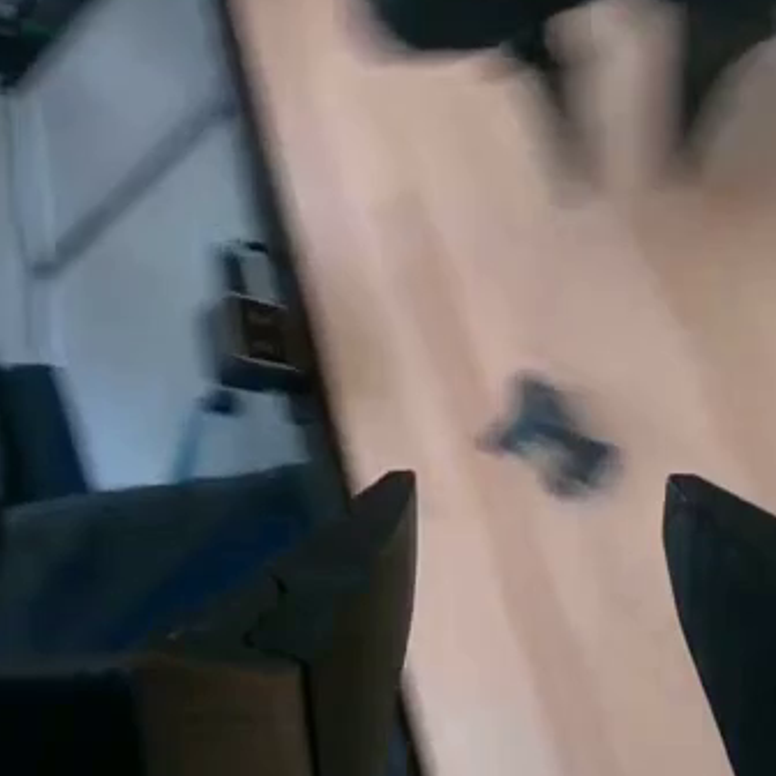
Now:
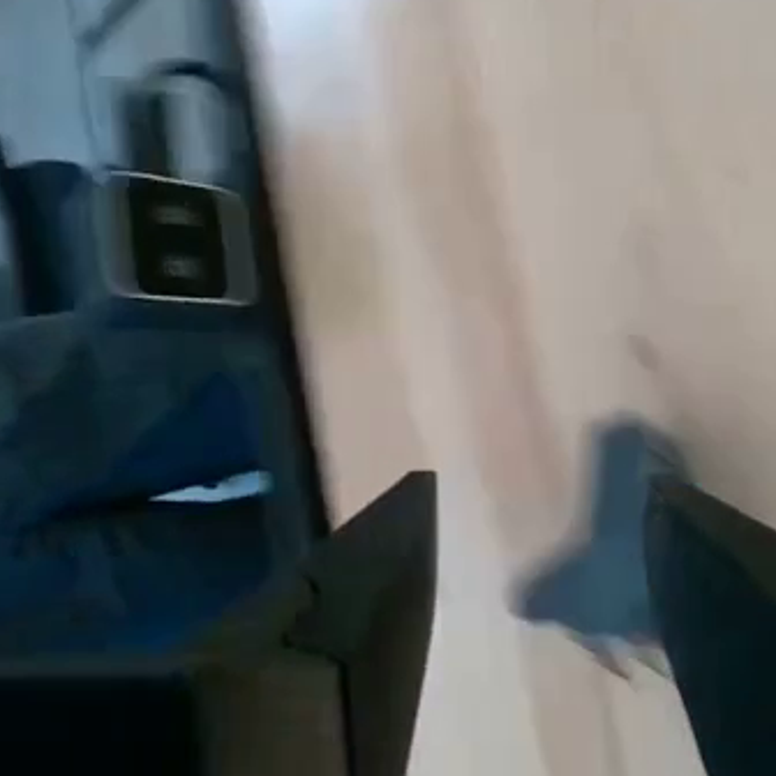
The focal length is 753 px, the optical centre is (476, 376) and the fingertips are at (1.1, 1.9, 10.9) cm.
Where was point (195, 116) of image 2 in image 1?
[261, 270]
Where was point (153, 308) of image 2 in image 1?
[252, 367]
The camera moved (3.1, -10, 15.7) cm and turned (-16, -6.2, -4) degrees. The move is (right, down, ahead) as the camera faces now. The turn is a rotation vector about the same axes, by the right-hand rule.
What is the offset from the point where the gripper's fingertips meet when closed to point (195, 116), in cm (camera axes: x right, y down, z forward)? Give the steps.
Match in image 1: (261, 270)
Lens distortion: small
Without the rotation = (261, 270) rotated by (16, 6.2, 4) degrees = (349, 33)
Disparity in x = 349 − 195 = 154 px
Pixels from centre = 349 − 476 = -127 px
Depth = (focal length × move right − pixels from centre × move ahead) ÷ disparity = (753 × 3.1 − (-127) × 15.7) ÷ 154 = (2334.3 − (-1993.9)) ÷ 154 = 4328.2 ÷ 154 = 28.1 cm
Right of the camera = (x − centre x) × depth ÷ focal length = (195 − 476) × 28.1 ÷ 753 = -10.5 cm
Down from the camera = (y − centre y) × depth ÷ focal length = (116 − 376) × 28.1 ÷ 753 = -9.7 cm
Offset = (right, down, depth) − fingertips = (-10.5, -9.7, 28.1) − (1.1, 1.9, 10.9) = (-11.6, -11.6, 17.2) cm
Would the fingertips close on that exact spot? no
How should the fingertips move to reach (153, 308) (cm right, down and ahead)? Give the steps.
Match in image 1: (252, 367)
Lens distortion: small
Without the rotation = (252, 367) rotated by (16, 6.2, 4) degrees = (339, 140)
Disparity in x = 339 − 153 = 186 px
Pixels from centre = 339 − 476 = -137 px
Depth = (focal length × move right − pixels from centre × move ahead) ÷ disparity = (753 × 3.1 − (-137) × 15.7) ÷ 186 = (2334.3 − (-2150.9)) ÷ 186 = 4485.2 ÷ 186 = 24.1 cm
Right of the camera = (x − centre x) × depth ÷ focal length = (153 − 476) × 24.1 ÷ 753 = -10.3 cm
Down from the camera = (y − centre y) × depth ÷ focal length = (308 − 376) × 24.1 ÷ 753 = -2.2 cm
Offset = (right, down, depth) − fingertips = (-10.3, -2.2, 24.1) − (1.1, 1.9, 10.9) = (-11.4, -4.1, 13.2) cm
Would the fingertips close on that exact spot? no
